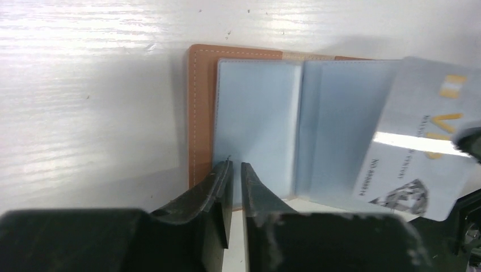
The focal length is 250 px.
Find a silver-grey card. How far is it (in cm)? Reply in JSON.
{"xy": [422, 141], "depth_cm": 12.6}
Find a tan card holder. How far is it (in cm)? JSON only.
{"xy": [258, 122], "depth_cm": 15.0}
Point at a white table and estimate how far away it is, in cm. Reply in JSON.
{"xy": [91, 102], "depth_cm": 11.8}
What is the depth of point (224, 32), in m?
0.136
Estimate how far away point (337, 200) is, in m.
0.161
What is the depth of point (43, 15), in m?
0.103
